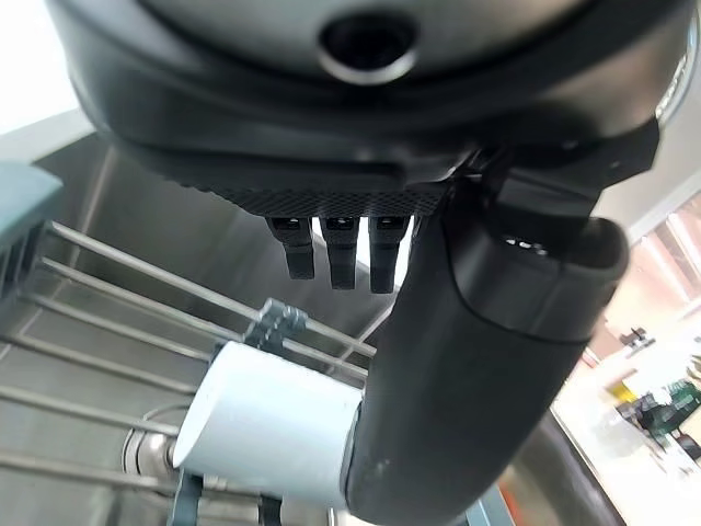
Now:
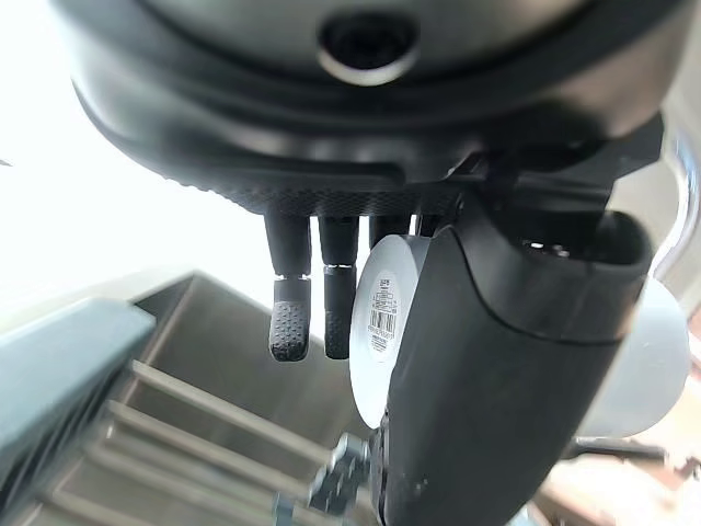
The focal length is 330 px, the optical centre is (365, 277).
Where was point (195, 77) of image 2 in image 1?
on the gripper
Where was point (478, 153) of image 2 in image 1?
on the gripper
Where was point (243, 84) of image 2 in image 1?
on the gripper
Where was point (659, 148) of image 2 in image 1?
on the gripper
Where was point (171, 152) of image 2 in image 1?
on the gripper
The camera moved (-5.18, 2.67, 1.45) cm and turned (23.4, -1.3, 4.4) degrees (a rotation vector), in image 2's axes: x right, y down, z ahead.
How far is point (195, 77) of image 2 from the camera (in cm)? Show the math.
In image 1: it moves with the camera, so can't triangulate
Depth ≈ 4.8 cm
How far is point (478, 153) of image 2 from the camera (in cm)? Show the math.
In image 1: it moves with the camera, so can't triangulate
Depth ≈ 5.6 cm
